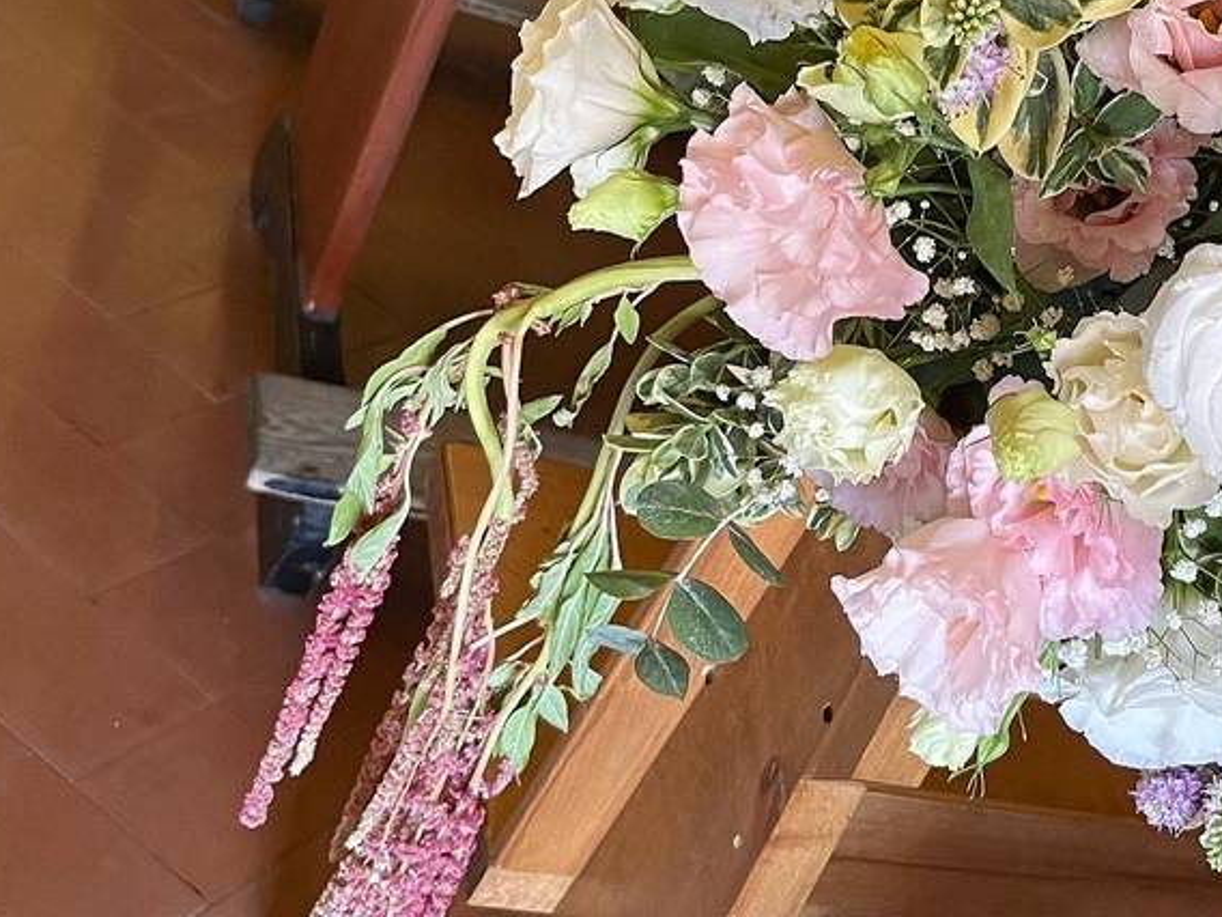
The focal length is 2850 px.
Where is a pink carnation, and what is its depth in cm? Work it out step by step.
Location: (788, 227)
Opposite edges: (723, 119), (844, 317)
Span in the image = sqrt((844 - 723)^2 + (317 - 119)^2) = 232 px
Real span ≈ 5.5 cm
Distance from the camera = focal length * real span / span in the image = 2850 * 5.5 / 232 = 67.6 cm
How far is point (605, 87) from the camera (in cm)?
72.1
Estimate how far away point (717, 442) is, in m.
0.740
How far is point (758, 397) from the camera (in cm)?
74.2
